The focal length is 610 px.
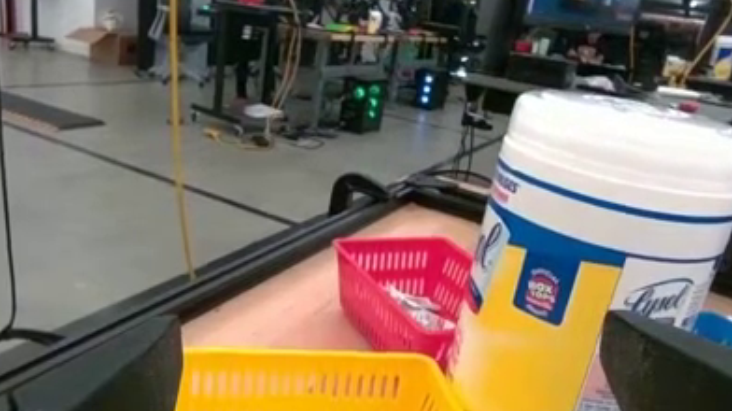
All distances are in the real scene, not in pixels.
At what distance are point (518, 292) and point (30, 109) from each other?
12.206ft

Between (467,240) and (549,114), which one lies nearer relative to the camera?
(549,114)

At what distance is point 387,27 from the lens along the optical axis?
415.0cm

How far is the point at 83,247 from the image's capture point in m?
1.974

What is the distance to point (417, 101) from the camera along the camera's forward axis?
15.722 ft

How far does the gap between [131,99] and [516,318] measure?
4.002 metres

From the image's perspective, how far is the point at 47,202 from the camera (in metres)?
2.285

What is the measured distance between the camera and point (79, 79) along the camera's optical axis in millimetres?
4105

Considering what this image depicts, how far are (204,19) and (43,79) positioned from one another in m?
1.148

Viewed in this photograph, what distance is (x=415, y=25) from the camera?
4.584 meters

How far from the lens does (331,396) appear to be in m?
0.338

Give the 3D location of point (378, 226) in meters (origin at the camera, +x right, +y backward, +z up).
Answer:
(0.013, -0.712, -0.026)

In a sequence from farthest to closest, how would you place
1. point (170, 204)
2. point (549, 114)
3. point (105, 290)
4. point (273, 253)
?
point (170, 204) > point (105, 290) > point (273, 253) > point (549, 114)

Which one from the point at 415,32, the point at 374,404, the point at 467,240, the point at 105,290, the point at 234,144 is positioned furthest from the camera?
the point at 415,32

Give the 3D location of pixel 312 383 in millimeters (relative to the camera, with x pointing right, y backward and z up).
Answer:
(-30, -334, -100)

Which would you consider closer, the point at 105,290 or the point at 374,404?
the point at 374,404

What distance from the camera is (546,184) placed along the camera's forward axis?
0.261m

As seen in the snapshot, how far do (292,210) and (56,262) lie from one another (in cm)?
95.5

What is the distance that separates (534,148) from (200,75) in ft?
14.334

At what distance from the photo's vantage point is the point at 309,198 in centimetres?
267.3

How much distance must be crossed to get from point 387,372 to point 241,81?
3.752 meters

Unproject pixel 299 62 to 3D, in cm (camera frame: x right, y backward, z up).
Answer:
(-43.3, -392.1, 91.8)
